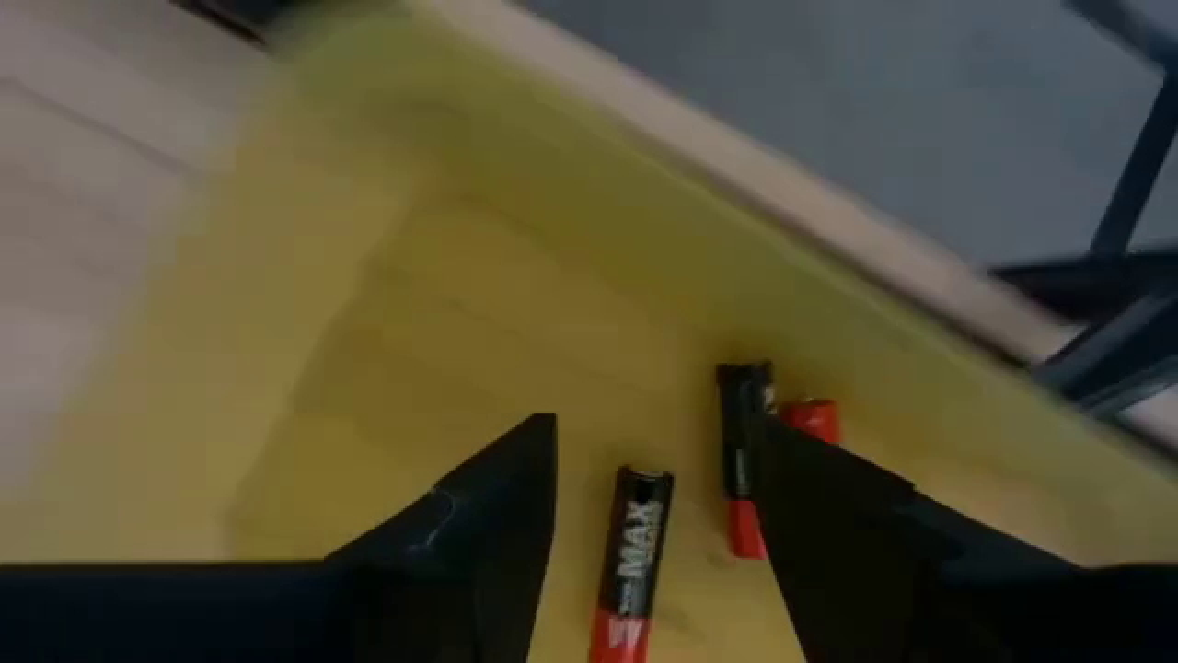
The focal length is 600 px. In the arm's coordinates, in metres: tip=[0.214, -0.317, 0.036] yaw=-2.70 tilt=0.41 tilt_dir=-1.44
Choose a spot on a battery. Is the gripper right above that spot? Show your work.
Battery: pixel (639, 512)
Where the gripper would land: (609, 410)
Offset right in the image ≈ 0.005 m
Offset up in the image ≈ -0.024 m
Image right, in the arm's axes = (cos(yaw), sin(yaw)) = (cos(-2.70), sin(-2.70)) = (-0.904, -0.427)
Image up, in the arm's axes = (-sin(yaw), cos(yaw)) = (0.427, -0.904)
Move = offset right * image right + offset up * image up = 0.005 * (-0.904, -0.427) + (-0.024) * (0.427, -0.904) = (-0.015, 0.020) m
Goal = tip + move = (0.214, -0.317) + (-0.015, 0.020) = (0.199, -0.297) m
Length of the move = sqrt((-0.015)^2 + 0.020^2) = 0.025 m
Lined up (within 0.02 m)? 0.025 >= 0.02, so no
